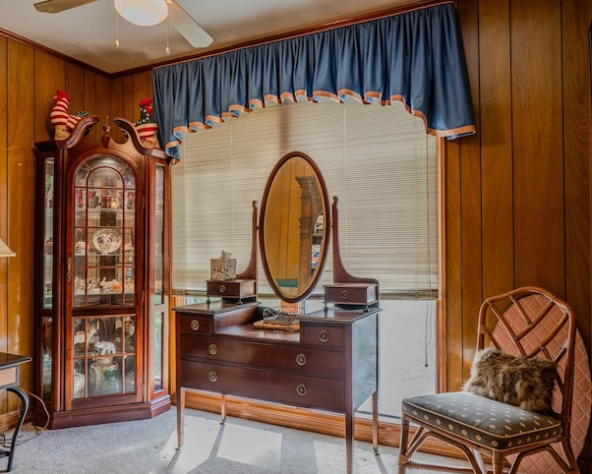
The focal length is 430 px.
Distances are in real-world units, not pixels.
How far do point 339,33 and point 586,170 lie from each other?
162 centimetres

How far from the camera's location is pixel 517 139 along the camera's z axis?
2.35 metres

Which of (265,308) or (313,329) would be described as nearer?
(313,329)

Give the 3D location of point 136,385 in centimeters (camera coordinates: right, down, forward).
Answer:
(-116, 108, 309)

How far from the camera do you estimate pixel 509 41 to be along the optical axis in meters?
2.37

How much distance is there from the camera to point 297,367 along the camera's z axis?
2.27 metres

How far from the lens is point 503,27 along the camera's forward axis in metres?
2.39

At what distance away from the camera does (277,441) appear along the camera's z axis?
268cm

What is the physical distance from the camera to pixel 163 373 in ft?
10.9

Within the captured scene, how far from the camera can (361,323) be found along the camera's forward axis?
2289mm

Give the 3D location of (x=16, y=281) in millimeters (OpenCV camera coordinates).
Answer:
(-1941, 311, 2976)

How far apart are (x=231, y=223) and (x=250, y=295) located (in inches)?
24.6

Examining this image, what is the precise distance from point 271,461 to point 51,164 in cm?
249

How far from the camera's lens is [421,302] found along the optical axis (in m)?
2.67

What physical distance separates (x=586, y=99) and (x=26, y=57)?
3597 mm

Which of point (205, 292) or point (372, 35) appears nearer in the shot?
point (372, 35)

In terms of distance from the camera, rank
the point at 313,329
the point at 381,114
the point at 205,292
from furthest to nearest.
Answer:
the point at 205,292 → the point at 381,114 → the point at 313,329

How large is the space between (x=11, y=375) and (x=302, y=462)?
165 cm

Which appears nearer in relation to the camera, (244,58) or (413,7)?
(413,7)

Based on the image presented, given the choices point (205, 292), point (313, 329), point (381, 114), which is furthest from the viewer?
point (205, 292)

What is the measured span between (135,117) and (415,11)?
2.33m

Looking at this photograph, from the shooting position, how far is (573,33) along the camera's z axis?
7.33 ft

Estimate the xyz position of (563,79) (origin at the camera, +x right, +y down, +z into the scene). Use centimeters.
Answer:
(142, -84, 225)
